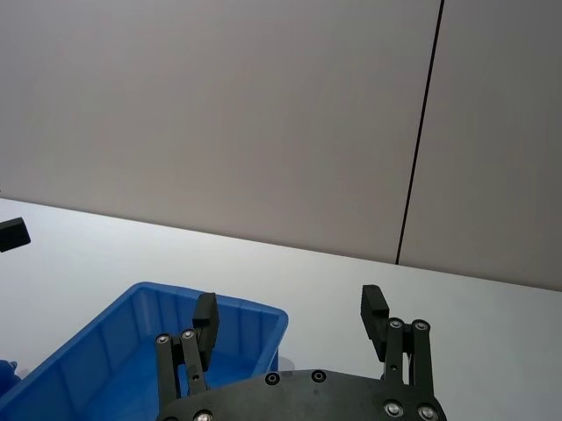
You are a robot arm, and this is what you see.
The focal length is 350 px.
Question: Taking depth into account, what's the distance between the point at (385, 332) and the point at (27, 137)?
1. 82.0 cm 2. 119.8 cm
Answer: 1

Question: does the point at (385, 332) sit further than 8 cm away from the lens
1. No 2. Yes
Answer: 2

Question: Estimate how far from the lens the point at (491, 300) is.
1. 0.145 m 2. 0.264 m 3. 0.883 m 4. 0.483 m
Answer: 4

